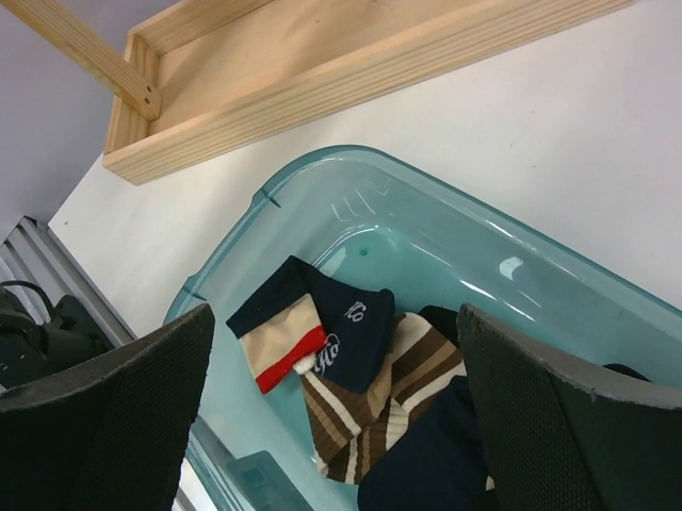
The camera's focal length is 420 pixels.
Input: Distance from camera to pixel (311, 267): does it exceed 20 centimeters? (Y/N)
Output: Y
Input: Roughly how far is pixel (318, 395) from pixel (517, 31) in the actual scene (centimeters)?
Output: About 35.7 centimeters
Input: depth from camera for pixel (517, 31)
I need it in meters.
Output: About 0.367 meters
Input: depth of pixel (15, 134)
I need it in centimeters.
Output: About 57.9 centimeters
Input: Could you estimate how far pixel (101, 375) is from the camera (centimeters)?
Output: About 8.5 centimeters
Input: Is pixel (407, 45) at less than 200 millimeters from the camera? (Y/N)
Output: N
